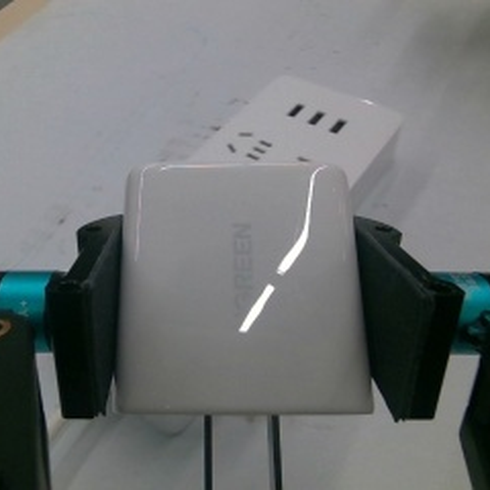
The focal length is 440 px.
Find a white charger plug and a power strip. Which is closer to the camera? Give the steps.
White charger plug: at (239, 292), depth ≈ 7.5 cm
Power strip: at (307, 127), depth ≈ 25.7 cm
Depths: 7.5 < 25.7
Answer: white charger plug
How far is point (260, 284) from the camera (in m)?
0.076
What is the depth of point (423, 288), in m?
0.062
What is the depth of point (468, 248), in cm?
23.2
